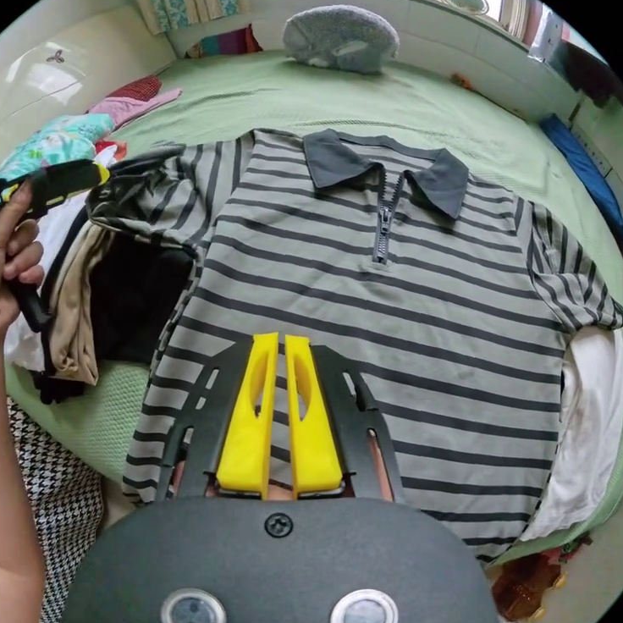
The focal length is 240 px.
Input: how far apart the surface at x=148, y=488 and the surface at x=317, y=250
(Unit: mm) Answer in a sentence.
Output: The distance separating the surface at x=148, y=488 and the surface at x=317, y=250 is roughly 373 mm.
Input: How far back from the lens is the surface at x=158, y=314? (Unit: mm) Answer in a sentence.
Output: In camera coordinates, the surface at x=158, y=314 has a depth of 246 mm.
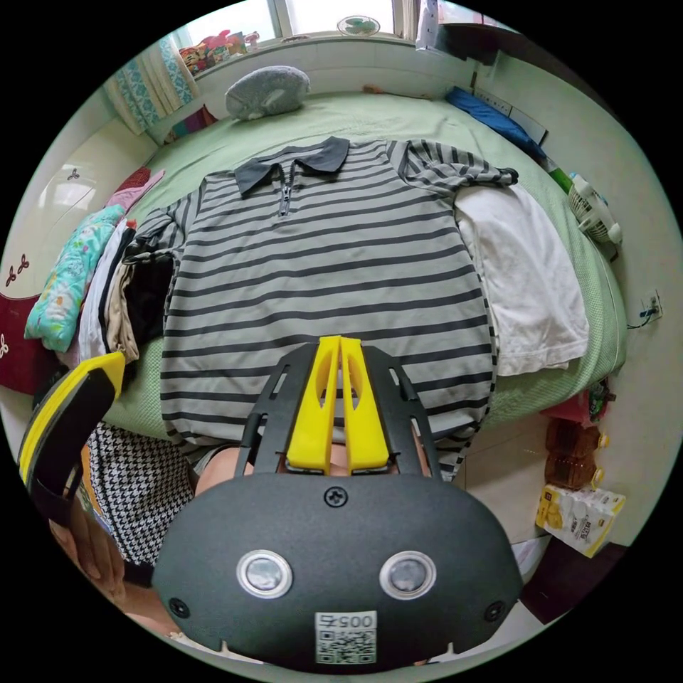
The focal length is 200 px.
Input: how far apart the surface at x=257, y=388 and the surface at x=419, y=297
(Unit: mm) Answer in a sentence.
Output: The distance separating the surface at x=257, y=388 and the surface at x=419, y=297 is roughly 254 mm.
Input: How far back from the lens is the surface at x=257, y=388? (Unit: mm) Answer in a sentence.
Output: In camera coordinates, the surface at x=257, y=388 has a depth of 253 mm.
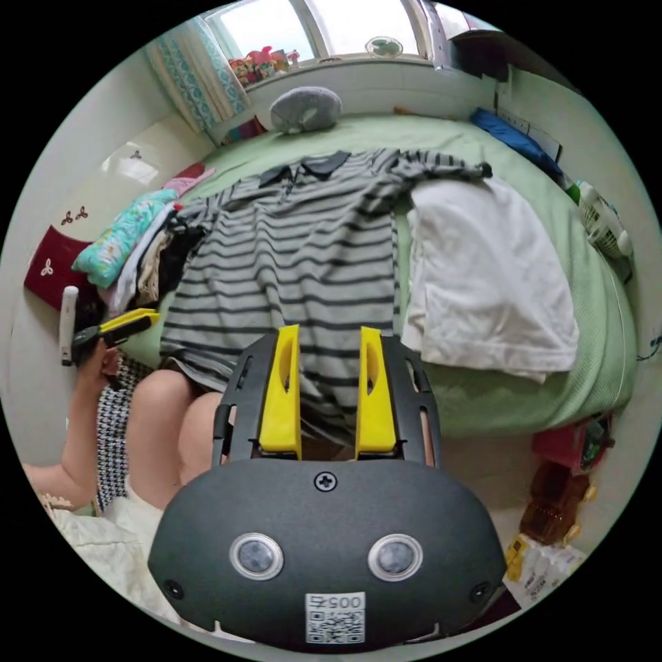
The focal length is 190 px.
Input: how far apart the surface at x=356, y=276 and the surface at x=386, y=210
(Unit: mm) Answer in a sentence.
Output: The distance separating the surface at x=356, y=276 and the surface at x=386, y=210 is roughly 157 mm.
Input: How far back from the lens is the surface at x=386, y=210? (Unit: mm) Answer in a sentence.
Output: In camera coordinates, the surface at x=386, y=210 has a depth of 300 mm.
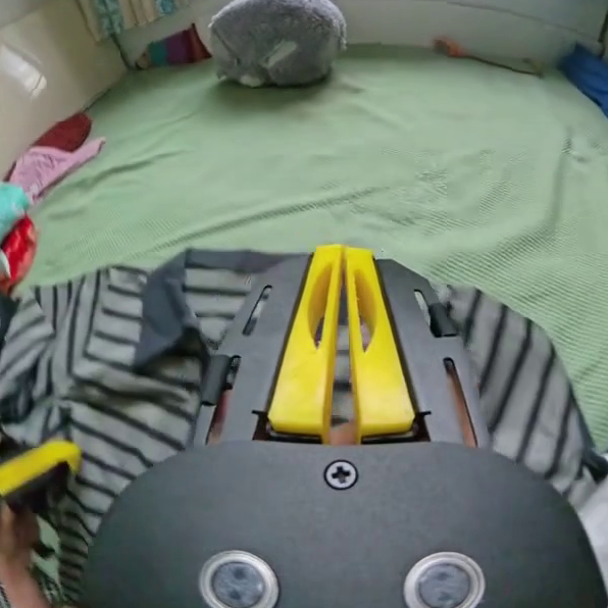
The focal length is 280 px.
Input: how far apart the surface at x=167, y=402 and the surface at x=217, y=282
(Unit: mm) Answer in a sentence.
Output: The distance separating the surface at x=167, y=402 and the surface at x=217, y=282 is roughly 162 mm.
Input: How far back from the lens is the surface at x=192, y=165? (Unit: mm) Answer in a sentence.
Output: In camera coordinates, the surface at x=192, y=165 has a depth of 530 mm.
